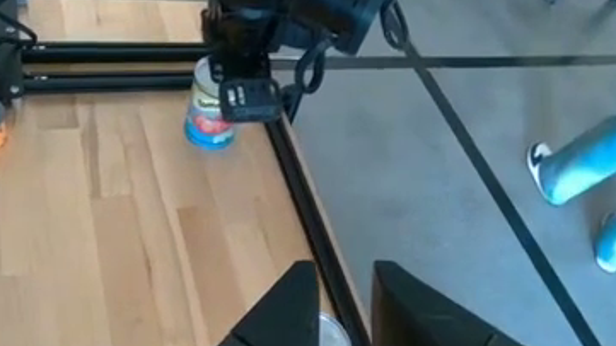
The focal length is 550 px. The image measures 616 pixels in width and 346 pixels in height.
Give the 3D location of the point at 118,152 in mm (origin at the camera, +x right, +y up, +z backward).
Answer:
(-232, 25, -671)

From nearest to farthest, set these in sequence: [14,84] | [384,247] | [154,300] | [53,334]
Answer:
[53,334], [154,300], [14,84], [384,247]

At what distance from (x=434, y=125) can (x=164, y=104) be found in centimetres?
166.0

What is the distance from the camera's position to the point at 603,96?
109.32 inches

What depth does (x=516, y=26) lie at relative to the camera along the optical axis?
9.653 ft

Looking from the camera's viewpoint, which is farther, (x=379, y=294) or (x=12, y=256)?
(x=12, y=256)

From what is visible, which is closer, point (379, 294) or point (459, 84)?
point (379, 294)

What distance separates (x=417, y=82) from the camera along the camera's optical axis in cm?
238.7

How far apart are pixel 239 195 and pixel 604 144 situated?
1.64 m

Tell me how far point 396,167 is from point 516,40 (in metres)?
1.28

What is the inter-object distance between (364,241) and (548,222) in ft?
2.61

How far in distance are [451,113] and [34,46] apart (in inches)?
73.84

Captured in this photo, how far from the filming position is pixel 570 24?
3135mm

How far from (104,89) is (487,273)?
58.94 inches

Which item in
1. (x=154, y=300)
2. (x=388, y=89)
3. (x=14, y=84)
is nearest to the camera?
(x=154, y=300)

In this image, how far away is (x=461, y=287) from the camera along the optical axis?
1790 mm

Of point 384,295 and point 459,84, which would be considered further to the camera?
point 459,84

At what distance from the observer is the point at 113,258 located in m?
0.59

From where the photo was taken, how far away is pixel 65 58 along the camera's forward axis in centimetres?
72.2

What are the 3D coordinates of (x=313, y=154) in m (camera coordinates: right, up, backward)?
(0.016, 0.064, -1.942)

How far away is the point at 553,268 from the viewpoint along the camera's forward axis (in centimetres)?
196.9

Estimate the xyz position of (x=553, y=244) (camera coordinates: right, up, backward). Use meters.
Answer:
(0.898, -0.264, -2.047)

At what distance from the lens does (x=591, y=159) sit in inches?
77.64
